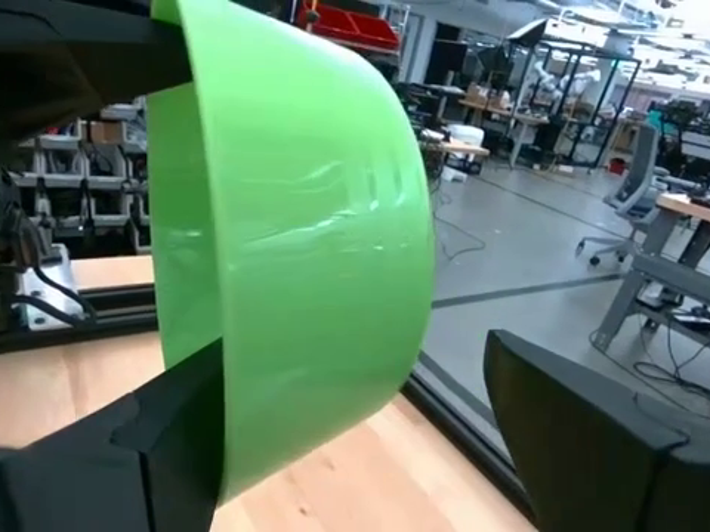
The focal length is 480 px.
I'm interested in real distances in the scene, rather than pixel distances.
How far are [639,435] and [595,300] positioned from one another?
134.63 inches

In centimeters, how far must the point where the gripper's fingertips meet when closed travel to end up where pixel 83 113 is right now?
11.0

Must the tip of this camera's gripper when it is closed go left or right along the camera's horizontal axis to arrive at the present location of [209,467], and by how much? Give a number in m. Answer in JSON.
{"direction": "left", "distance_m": 0.026}

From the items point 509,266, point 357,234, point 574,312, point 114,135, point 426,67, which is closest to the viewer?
point 357,234

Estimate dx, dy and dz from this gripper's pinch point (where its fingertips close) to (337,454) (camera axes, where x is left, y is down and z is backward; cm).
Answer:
(1.6, 14.2, -29.9)

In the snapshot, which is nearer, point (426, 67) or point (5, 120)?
point (5, 120)

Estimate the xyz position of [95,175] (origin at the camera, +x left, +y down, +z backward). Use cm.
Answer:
(104.4, -36.6, -183.9)

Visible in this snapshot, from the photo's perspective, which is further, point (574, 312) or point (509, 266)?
point (509, 266)

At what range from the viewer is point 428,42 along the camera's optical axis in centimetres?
511.2

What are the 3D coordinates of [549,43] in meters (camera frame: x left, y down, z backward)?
(-2.034, -2.346, -5.226)

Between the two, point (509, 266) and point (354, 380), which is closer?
point (354, 380)

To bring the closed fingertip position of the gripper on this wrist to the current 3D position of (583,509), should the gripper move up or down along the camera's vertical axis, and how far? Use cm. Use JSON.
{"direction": "down", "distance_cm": 1.8}

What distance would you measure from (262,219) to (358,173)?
0.92 inches

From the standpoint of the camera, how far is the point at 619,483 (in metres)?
0.069

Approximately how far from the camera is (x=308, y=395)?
87 mm

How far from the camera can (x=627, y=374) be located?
7.868 feet

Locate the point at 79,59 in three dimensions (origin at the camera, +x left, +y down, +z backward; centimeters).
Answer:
(7.4, -5.5, -12.2)

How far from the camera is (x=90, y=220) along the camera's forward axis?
6.113 ft

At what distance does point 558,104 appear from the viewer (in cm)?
533.9

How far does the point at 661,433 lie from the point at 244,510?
1.101ft

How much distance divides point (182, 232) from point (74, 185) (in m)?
1.948

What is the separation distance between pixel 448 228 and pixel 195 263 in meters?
3.801

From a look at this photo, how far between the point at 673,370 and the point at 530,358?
9.602 feet

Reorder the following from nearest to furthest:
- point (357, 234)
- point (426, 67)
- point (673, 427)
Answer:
point (673, 427) < point (357, 234) < point (426, 67)

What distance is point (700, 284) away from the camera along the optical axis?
2.304 meters

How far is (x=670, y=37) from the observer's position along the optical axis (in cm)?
483.9

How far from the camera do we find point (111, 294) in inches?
20.02
